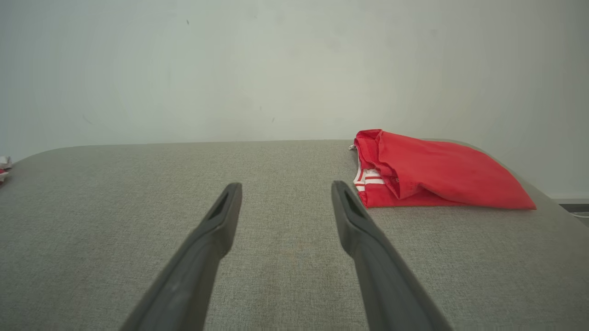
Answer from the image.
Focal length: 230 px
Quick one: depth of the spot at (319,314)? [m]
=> 0.179 m.
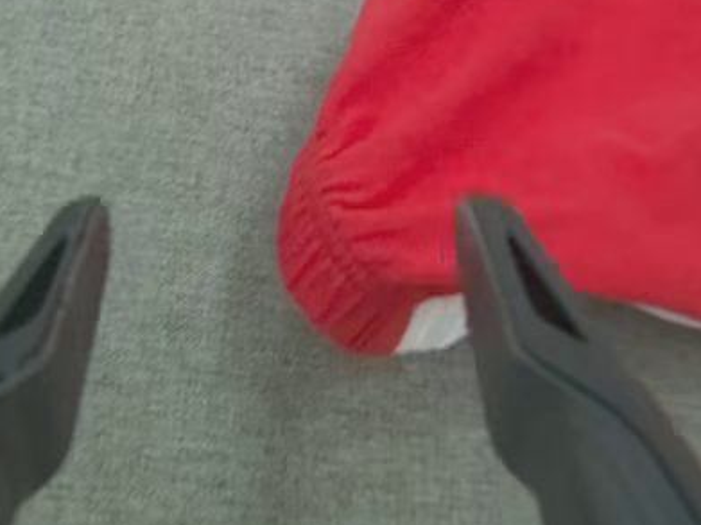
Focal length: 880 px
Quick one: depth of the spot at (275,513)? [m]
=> 0.157 m.
